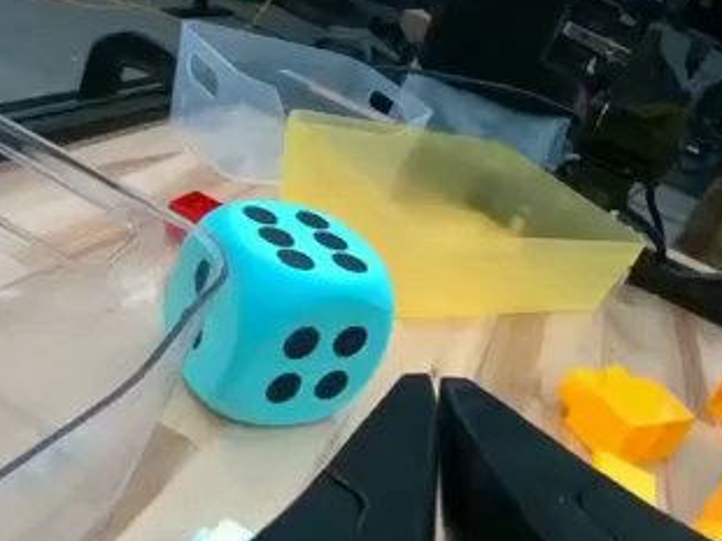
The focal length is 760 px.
Question: What would you say the width of the die @ (x=299, y=322) is? Spell it out.
Answer: eighty-one millimetres

